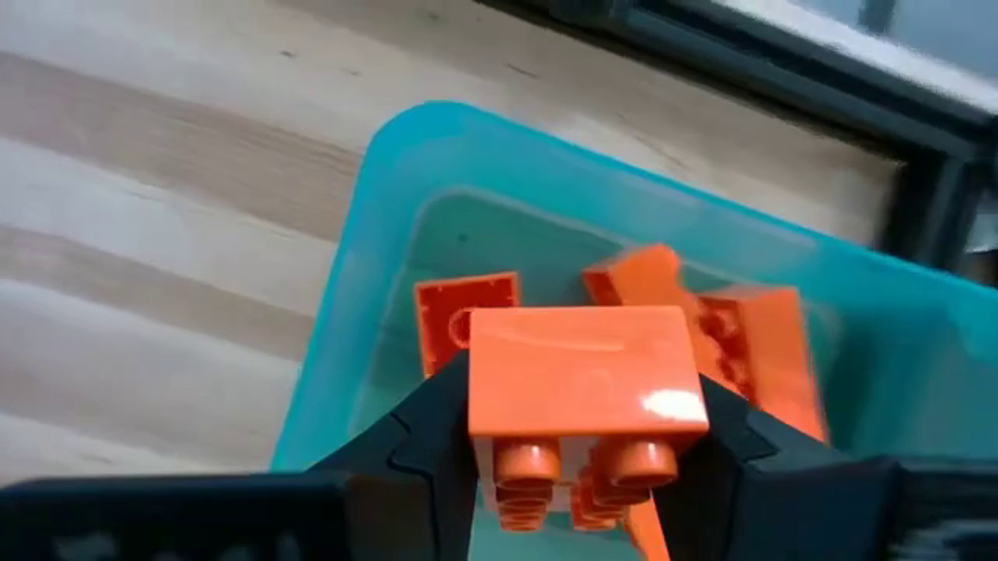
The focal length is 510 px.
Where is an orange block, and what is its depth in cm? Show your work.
Location: (587, 413)
Endpoints: (468, 419), (707, 419)
Apparent size = 707 - 468 = 239 px
Actual size ≈ 3.2 cm
Depth = focal length × actual size / apparent size = 510 × 3.2 / 239 = 6.8 cm
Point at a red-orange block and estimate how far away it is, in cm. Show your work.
Location: (753, 321)
Endpoints: (725, 375), (807, 358)
Apparent size = √((807 - 725)² + (375 - 358)²) = 84 px
Actual size ≈ 2.9 cm
Depth = focal length × actual size / apparent size = 510 × 2.9 / 84 = 17.6 cm
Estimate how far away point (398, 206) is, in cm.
17.5
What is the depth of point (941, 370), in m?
0.16
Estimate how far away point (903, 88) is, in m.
0.18
